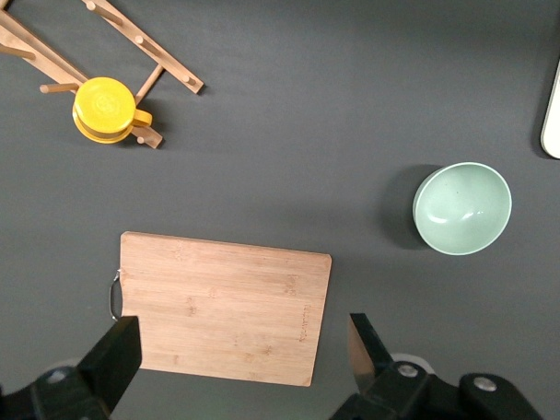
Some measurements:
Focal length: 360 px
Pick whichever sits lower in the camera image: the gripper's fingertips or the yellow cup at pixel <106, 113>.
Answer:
The gripper's fingertips
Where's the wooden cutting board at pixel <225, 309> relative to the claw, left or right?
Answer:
Left
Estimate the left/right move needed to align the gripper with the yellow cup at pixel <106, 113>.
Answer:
0.183 m left
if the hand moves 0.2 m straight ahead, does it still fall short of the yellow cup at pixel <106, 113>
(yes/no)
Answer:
Yes
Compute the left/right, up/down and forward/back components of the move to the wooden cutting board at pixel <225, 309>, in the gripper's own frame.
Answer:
0.060 m left, 0.148 m down, 0.404 m forward
